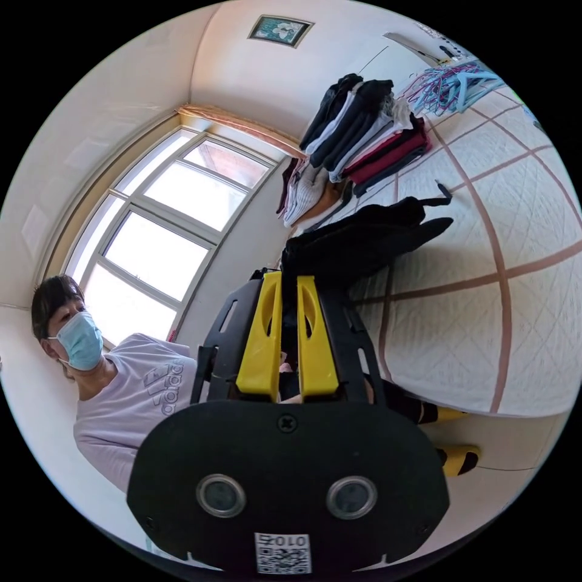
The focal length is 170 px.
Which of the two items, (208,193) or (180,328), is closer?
(180,328)

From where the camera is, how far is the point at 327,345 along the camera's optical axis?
2.93 inches

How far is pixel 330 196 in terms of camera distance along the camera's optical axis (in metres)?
0.62

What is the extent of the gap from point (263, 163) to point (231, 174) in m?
0.49

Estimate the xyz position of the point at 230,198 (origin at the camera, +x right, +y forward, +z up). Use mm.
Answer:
(-673, 1615, 1087)

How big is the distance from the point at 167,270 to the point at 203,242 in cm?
44.1

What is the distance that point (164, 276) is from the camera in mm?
1354

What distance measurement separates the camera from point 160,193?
4.280 ft

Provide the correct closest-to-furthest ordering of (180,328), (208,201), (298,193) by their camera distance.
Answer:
(298,193) → (180,328) → (208,201)

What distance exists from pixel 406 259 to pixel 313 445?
301 millimetres

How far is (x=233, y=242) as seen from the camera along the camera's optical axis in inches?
54.65

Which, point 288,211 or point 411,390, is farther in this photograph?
point 288,211

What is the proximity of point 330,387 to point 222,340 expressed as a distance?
2.08 inches

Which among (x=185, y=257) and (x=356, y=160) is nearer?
(x=356, y=160)

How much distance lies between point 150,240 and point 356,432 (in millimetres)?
1992

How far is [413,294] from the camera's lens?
218mm

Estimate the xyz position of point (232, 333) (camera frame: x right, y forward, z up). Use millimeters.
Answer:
(-29, 79, -17)

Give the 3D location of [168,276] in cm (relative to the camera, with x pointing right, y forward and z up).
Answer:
(-117.0, 137.1, 20.5)

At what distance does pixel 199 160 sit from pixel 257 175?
0.78 m

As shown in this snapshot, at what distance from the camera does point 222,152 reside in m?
1.64

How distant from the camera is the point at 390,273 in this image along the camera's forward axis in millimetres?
271

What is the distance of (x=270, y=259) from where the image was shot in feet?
4.89

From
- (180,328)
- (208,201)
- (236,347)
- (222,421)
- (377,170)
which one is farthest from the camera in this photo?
(208,201)
